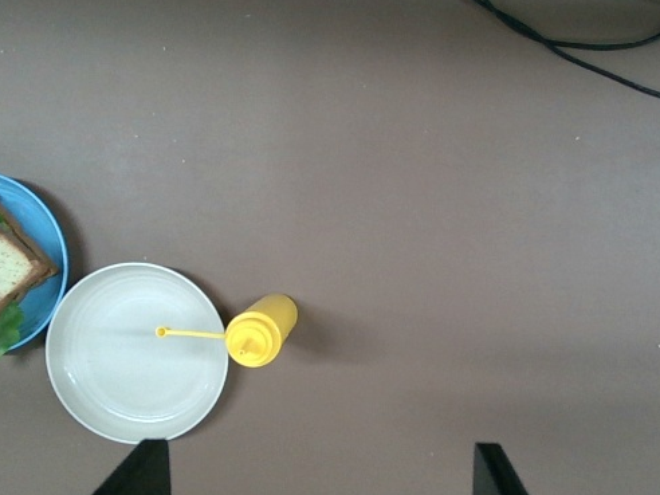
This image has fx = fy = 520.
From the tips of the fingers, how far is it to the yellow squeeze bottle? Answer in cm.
27.9
